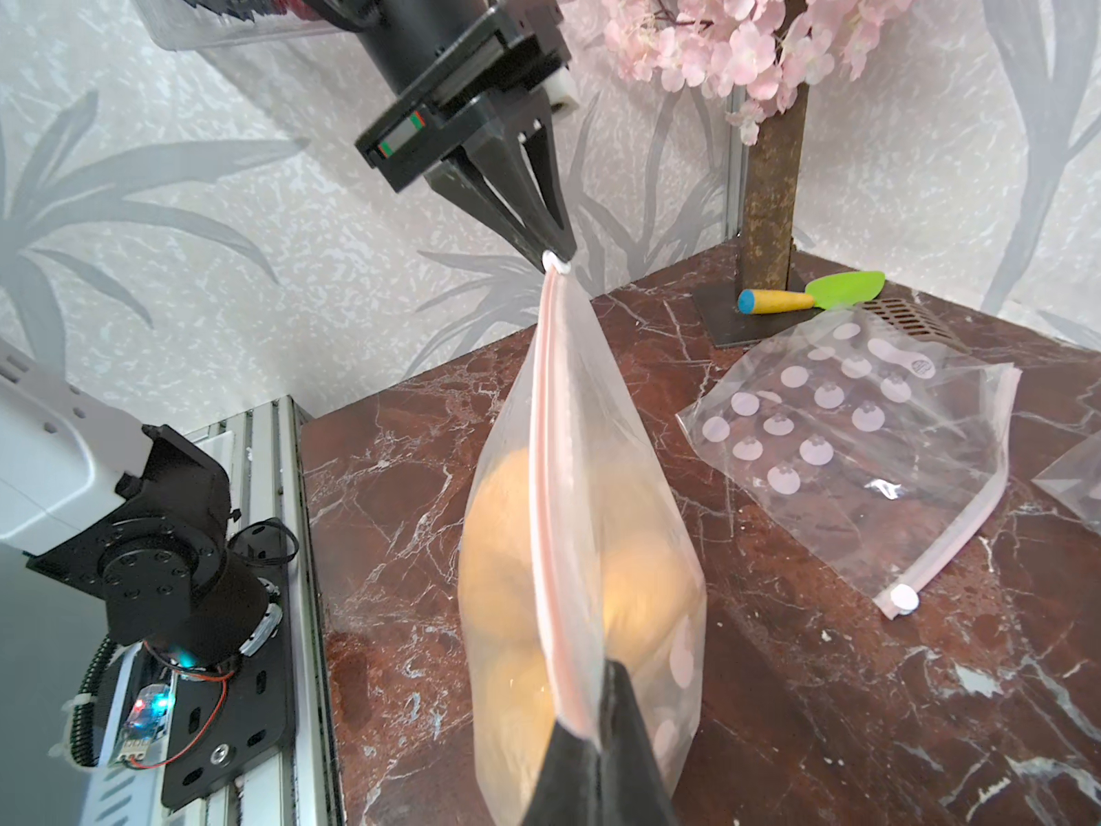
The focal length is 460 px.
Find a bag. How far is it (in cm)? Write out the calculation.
Pixel: (854, 422)
Endpoints: (769, 339), (984, 519)
Apparent size = √((984 - 769)² + (519 - 339)²) = 280 px
Actual size ≈ 22.9 cm
Distance = focal length × actual size / apparent size = 460 × 22.9 / 280 = 37.6 cm
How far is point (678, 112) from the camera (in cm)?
66.8
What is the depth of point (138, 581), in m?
0.253
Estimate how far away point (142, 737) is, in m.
0.292
